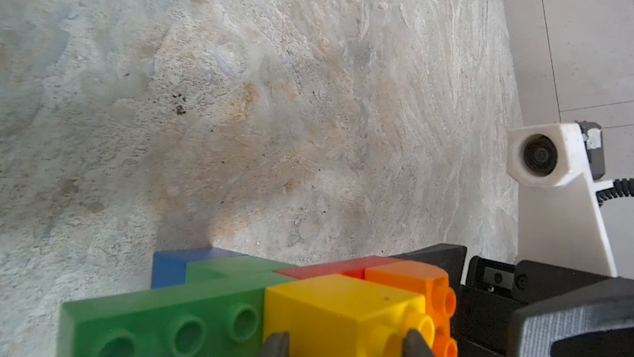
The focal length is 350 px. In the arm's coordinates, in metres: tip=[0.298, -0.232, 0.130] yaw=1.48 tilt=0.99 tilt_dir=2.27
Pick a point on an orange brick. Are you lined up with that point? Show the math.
Orange brick: pixel (428, 275)
Going straight down, the gripper lands at: (168, 282)
Gap right in the picture ~ 0.033 m
Gap up in the picture ~ 0.013 m
Picture right, in the arm's axes = (cos(yaw), sin(yaw)) = (cos(1.48), sin(1.48)) = (0.091, 0.996)
Picture up, in the arm's axes = (-sin(yaw), cos(yaw)) = (-0.996, 0.091)
Move = gap right * picture right + gap up * picture up = 0.033 * (0.091, 0.996) + 0.013 * (-0.996, 0.091) = (-0.010, 0.034) m
Target = tip + move = (0.298, -0.232) + (-0.010, 0.034) = (0.288, -0.198) m
Length of the move = sqrt((-0.010)**2 + 0.034**2) = 0.035 m
Lined up (within 0.02 m)? 0.035 >= 0.02, so no
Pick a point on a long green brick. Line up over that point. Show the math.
Long green brick: pixel (146, 347)
Going straight down, the gripper lands at: (168, 282)
Gap right in the picture ~ -0.043 m
Gap up in the picture ~ 0.006 m, ignoring height (the point only appears below the landing spot because of the viewpoint)
Picture right, in the arm's axes = (cos(yaw), sin(yaw)) = (cos(1.48), sin(1.48)) = (0.091, 0.996)
Picture up, in the arm's axes = (-sin(yaw), cos(yaw)) = (-0.996, 0.091)
Move = gap right * picture right + gap up * picture up = -0.043 * (0.091, 0.996) + 0.006 * (-0.996, 0.091) = (-0.010, -0.042) m
Target = tip + move = (0.298, -0.232) + (-0.010, -0.042) = (0.288, -0.274) m
Length of the move = sqrt((-0.010)**2 + (-0.042)**2) = 0.043 m
Already lined up (within 0.02 m)? 0.043 >= 0.02, so no
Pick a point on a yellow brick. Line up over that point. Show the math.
Yellow brick: pixel (346, 319)
Going straight down, the gripper lands at: (168, 282)
Gap right in the picture ~ -0.012 m, ignoring height (the point only appears right of the landing spot because of the viewpoint)
Gap up in the picture ~ 0.011 m, ignoring height (the point only appears below the landing spot because of the viewpoint)
Picture right, in the arm's axes = (cos(yaw), sin(yaw)) = (cos(1.48), sin(1.48)) = (0.091, 0.996)
Picture up, in the arm's axes = (-sin(yaw), cos(yaw)) = (-0.996, 0.091)
Move = gap right * picture right + gap up * picture up = -0.012 * (0.091, 0.996) + 0.011 * (-0.996, 0.091) = (-0.012, -0.011) m
Target = tip + move = (0.298, -0.232) + (-0.012, -0.011) = (0.286, -0.243) m
Length of the move = sqrt((-0.012)**2 + (-0.011)**2) = 0.016 m
Already lined up (within 0.02 m)? 0.016 < 0.02, so yes
